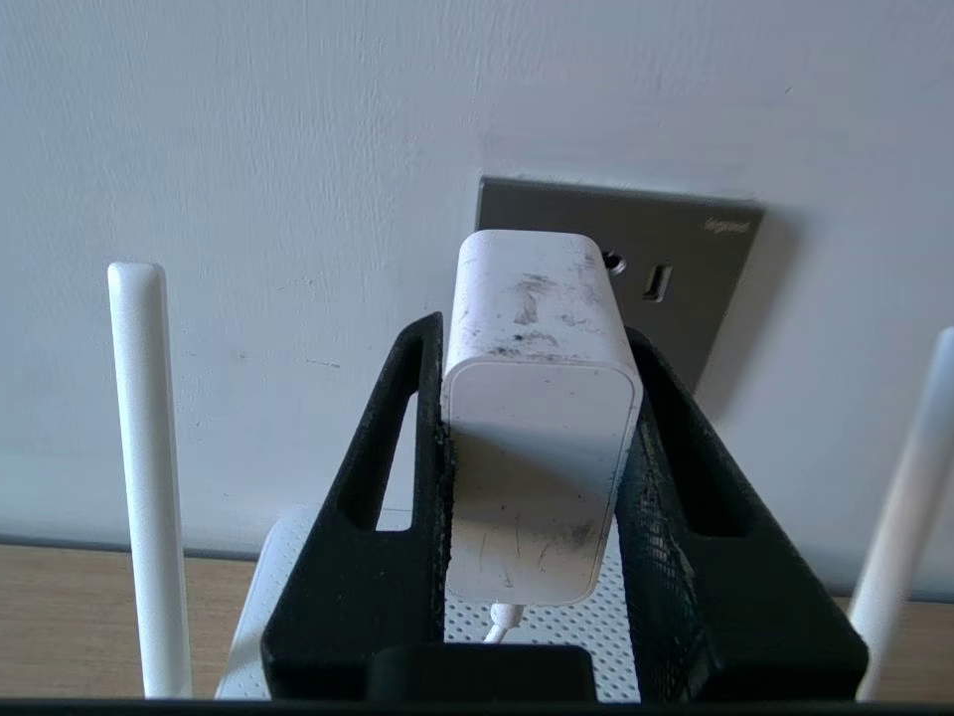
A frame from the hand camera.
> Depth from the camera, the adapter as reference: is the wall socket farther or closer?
farther
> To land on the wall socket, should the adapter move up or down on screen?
up
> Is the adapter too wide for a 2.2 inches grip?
nope
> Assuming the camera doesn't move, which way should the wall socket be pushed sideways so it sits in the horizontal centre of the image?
left
